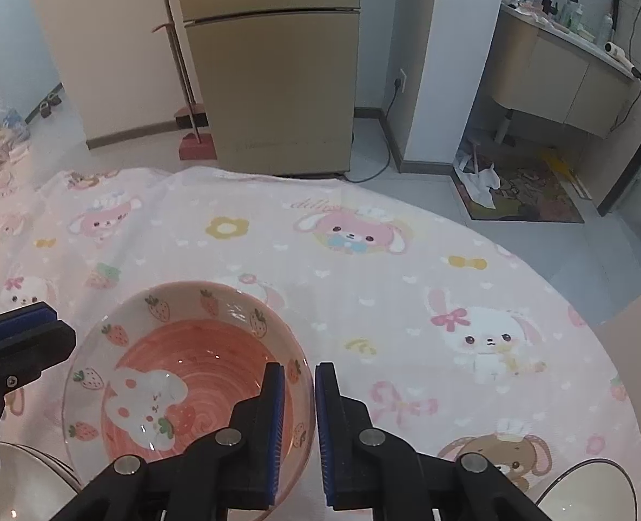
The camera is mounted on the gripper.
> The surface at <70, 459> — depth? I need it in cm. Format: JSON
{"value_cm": 9.8}
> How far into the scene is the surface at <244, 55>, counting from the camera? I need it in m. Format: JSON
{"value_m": 0.859}
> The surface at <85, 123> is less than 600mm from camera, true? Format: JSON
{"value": false}
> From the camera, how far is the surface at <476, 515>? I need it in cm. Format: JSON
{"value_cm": 4.6}
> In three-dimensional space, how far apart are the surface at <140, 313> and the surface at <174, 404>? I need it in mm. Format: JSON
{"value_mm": 57}
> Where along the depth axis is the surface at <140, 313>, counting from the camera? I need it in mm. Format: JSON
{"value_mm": 151}
